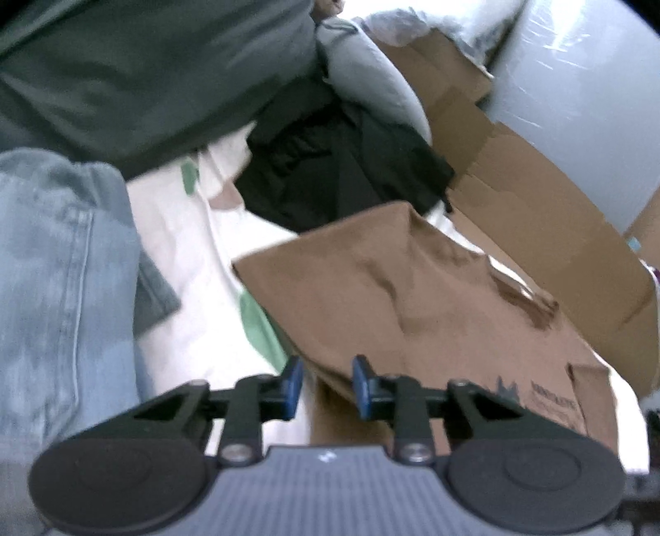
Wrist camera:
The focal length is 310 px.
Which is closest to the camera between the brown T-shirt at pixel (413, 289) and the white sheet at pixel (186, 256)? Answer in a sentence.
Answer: Between the brown T-shirt at pixel (413, 289) and the white sheet at pixel (186, 256), the one closer to the camera is the white sheet.
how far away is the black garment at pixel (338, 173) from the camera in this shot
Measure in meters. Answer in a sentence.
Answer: The camera sees the black garment at pixel (338, 173) at a depth of 0.323m.
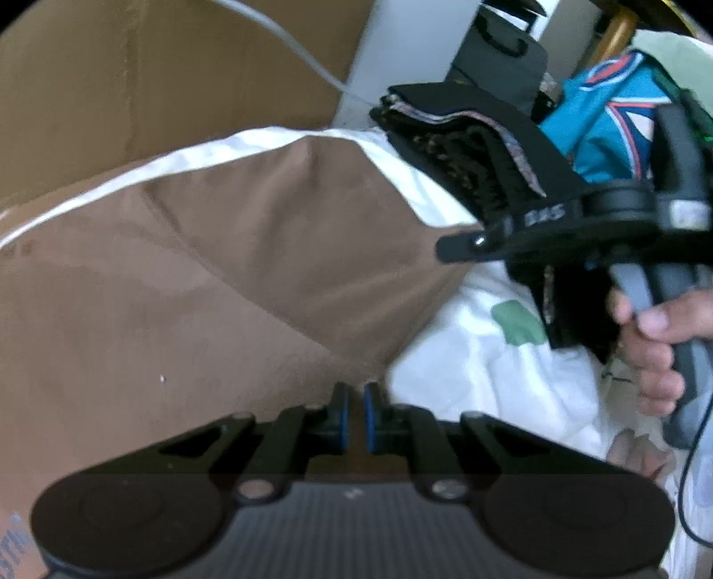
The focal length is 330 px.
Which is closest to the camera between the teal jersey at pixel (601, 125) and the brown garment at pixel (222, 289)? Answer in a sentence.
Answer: Between the teal jersey at pixel (601, 125) and the brown garment at pixel (222, 289), the one closer to the camera is the brown garment.
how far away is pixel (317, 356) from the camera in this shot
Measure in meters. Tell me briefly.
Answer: The camera sees pixel (317, 356) at a depth of 0.164m.
